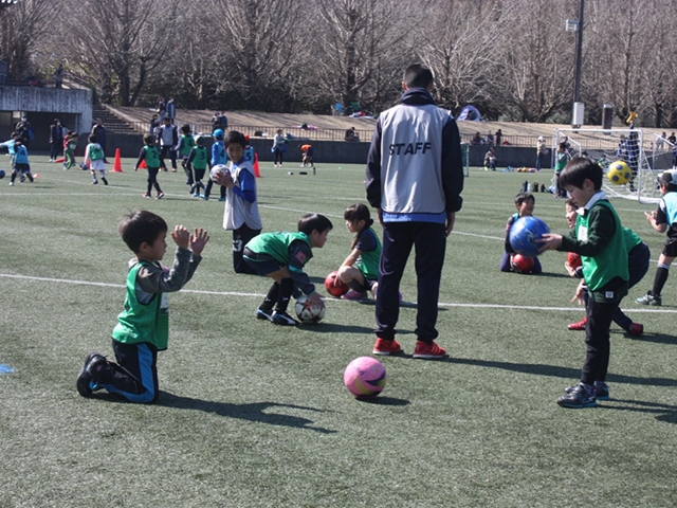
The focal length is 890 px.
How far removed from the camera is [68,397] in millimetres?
5539

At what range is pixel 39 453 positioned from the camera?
14.9 feet

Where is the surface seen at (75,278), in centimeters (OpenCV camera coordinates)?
(-291, 28, 989)

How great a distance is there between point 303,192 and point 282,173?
1260cm

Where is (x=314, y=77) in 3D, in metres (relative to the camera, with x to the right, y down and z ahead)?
(-2.06, -15.24, 77.25)

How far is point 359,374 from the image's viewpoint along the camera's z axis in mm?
5637

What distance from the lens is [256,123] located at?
210 feet

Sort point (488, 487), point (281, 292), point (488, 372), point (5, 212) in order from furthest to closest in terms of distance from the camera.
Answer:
1. point (5, 212)
2. point (281, 292)
3. point (488, 372)
4. point (488, 487)

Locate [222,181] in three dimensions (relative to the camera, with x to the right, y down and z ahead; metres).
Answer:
(-1.31, -0.82, 10.12)

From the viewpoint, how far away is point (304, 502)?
4.02 m

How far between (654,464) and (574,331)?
136 inches

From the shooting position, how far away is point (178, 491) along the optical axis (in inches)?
162

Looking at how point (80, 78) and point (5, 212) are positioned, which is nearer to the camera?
point (5, 212)

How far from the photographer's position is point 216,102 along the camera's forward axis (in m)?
74.1

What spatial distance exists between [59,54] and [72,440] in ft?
234

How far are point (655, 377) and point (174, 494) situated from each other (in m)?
3.96

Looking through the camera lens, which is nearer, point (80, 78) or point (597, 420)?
point (597, 420)

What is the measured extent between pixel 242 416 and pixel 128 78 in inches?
2638

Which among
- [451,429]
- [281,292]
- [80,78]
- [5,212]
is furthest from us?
[80,78]

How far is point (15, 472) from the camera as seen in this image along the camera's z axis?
4277mm

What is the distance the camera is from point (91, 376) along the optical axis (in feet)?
18.0

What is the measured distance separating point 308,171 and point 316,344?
111ft
